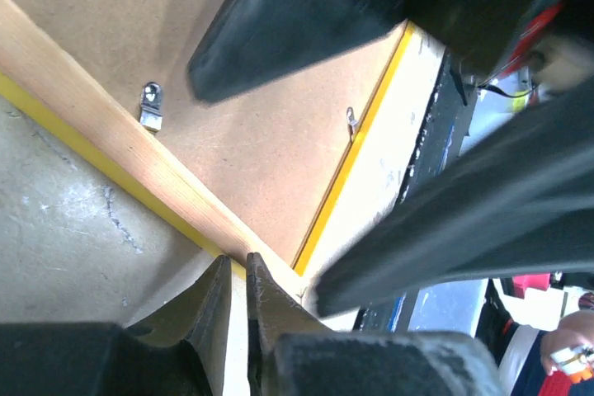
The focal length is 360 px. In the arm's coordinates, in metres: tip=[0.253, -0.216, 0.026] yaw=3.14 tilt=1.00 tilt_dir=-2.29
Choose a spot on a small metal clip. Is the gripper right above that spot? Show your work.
Small metal clip: pixel (149, 117)
Going straight down, the gripper lands at: (212, 252)
Offset right in the picture ≈ -0.032 m
Offset up in the picture ≈ 0.057 m
Picture right, in the arm's axes = (cos(yaw), sin(yaw)) = (cos(3.14), sin(3.14)) = (-1.000, 0.002)
Picture up, in the arm's axes = (-sin(yaw), cos(yaw)) = (-0.002, -1.000)
Move = offset right · picture right + offset up · picture up = -0.032 · (-1.000, 0.002) + 0.057 · (-0.002, -1.000) = (0.032, -0.057) m
New position = tip + move = (0.253, -0.216) + (0.032, -0.057) = (0.285, -0.273) m
Length of the move = √(0.032² + (-0.057)²) = 0.065 m
Lined up (within 0.02 m)? 0.065 ≥ 0.02, so no
